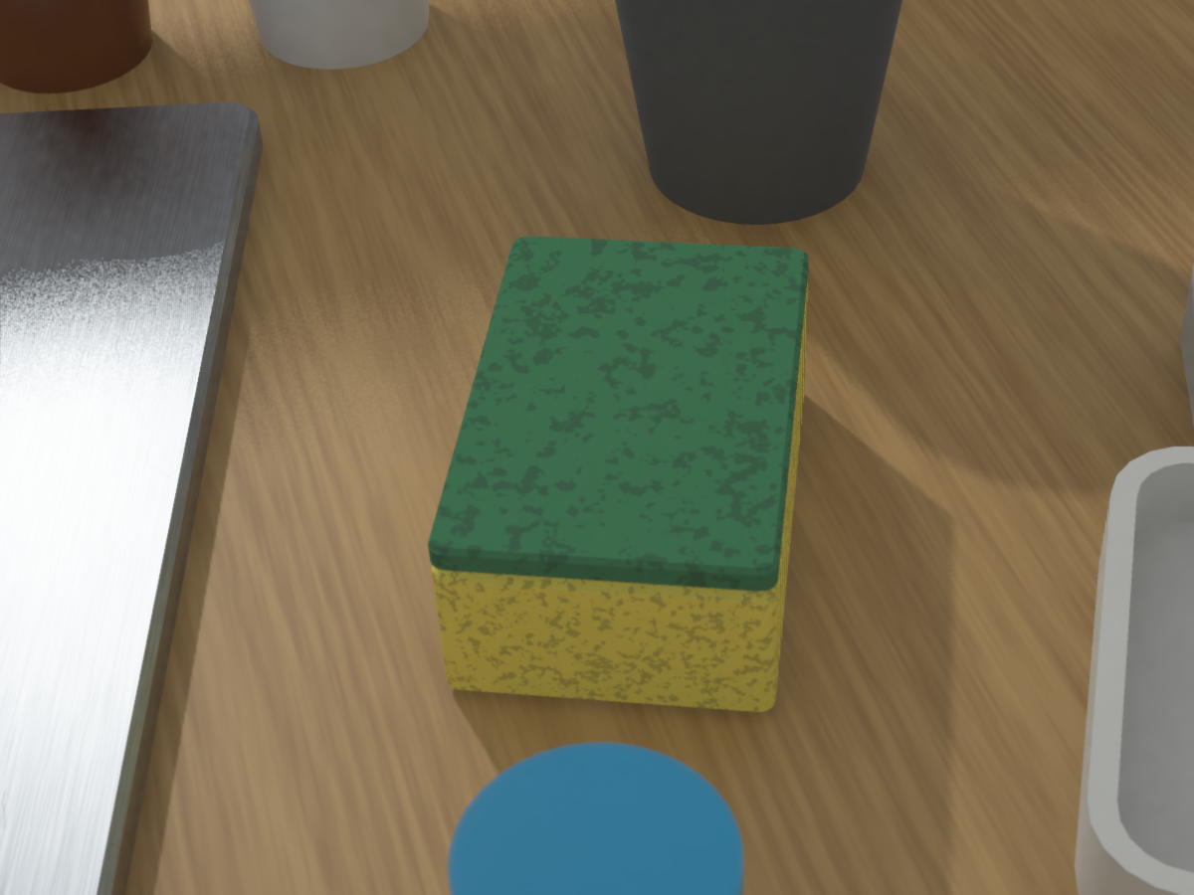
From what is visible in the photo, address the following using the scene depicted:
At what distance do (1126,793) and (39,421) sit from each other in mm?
244

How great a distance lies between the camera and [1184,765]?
1.229ft

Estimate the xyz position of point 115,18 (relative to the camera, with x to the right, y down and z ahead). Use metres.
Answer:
(-0.135, -0.121, 0.568)

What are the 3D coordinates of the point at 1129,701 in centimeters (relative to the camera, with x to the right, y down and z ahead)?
(10.2, 4.9, 38.7)

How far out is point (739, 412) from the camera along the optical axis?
398 millimetres

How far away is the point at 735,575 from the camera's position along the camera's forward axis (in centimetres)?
36.6

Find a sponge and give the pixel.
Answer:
(627, 475)

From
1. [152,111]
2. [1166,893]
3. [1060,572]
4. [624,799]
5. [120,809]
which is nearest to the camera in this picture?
[624,799]

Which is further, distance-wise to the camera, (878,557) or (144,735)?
(878,557)

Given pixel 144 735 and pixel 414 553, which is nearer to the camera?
pixel 144 735

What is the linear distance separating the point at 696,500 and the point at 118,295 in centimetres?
17.4

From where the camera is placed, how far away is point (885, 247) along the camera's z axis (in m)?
0.50

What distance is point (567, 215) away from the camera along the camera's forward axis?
1.705 ft

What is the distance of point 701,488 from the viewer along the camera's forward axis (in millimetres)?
382

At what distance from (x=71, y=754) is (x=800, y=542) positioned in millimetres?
154

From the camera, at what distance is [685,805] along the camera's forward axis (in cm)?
20.9

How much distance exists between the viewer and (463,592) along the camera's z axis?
37.9cm
